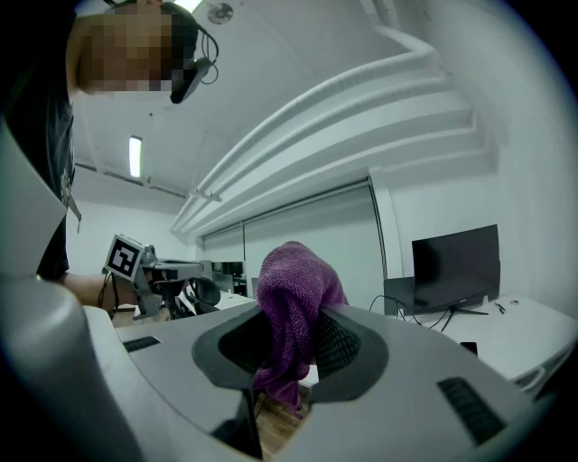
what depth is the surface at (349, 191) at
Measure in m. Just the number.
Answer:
1.15
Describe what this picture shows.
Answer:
A gripper's dark jaws hold up a crumpled purple cloth in a white room with desks and a monitor, while a person in dark clothing stands at the left.
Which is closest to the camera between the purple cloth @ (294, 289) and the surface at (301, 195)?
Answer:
purple cloth @ (294, 289)
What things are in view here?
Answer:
In view are a purple cloth, dark gripper jaws, a person, a device with a black-and-white square marker, white tables, a black monitor, ceiling pipes and a ceiling light.
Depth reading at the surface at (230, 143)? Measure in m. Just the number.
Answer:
2.02
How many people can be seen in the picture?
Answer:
One person can be seen.
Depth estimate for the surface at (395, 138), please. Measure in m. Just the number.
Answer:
0.77
